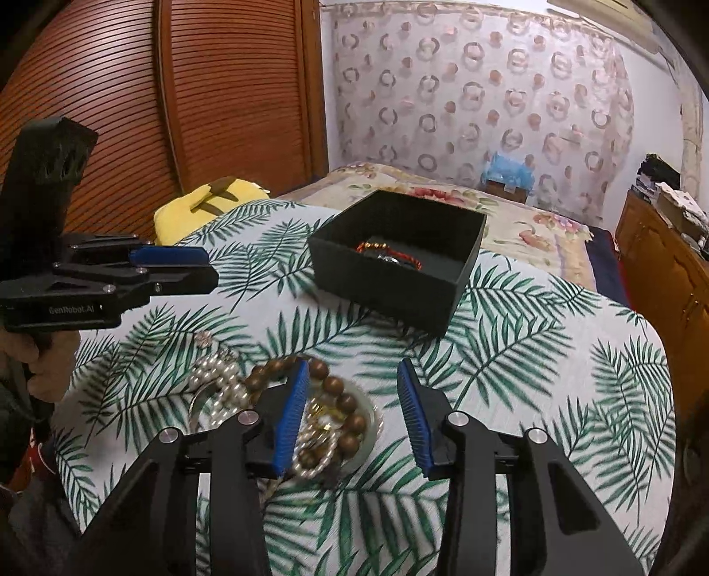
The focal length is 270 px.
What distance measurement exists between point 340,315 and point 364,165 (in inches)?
53.11

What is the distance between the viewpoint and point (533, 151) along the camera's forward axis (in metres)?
1.393

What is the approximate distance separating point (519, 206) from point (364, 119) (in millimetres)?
1453

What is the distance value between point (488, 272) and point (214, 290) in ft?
0.960

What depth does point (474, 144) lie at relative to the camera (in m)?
1.597

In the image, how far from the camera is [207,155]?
2.542 ft

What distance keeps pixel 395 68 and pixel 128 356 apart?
7.297 feet

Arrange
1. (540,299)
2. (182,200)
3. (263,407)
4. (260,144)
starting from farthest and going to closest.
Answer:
(260,144) → (182,200) → (540,299) → (263,407)

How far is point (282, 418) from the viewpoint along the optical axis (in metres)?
0.083

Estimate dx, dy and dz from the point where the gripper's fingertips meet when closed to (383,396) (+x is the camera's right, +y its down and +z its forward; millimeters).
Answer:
(19, 29, 45)

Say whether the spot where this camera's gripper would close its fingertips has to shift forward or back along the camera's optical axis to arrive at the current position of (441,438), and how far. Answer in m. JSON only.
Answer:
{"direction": "back", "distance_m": 0.056}

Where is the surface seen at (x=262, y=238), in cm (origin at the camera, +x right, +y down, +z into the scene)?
(-12.0, -8.1, 34.4)

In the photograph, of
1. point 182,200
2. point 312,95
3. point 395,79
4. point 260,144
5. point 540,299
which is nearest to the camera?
point 540,299

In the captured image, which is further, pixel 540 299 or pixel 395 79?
pixel 395 79

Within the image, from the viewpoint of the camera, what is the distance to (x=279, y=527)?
0.110 metres

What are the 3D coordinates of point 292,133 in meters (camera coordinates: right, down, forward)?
(-0.287, -0.785, 1.103)

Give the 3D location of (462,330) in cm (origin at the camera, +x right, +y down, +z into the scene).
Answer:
(9.0, 2.6, 21.1)

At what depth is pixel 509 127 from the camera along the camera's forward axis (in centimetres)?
138.5

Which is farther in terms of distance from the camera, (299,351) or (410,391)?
(299,351)

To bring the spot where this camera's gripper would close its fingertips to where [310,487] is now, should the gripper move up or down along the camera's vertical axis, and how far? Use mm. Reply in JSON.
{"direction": "down", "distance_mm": 73}

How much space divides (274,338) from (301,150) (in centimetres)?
126.9

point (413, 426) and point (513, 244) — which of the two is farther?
point (513, 244)

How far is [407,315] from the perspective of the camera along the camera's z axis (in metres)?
0.212

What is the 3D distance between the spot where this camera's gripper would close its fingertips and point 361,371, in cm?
6.3

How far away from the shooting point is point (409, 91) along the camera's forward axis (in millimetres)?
1541

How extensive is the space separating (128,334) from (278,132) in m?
1.129

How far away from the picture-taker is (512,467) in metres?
0.063
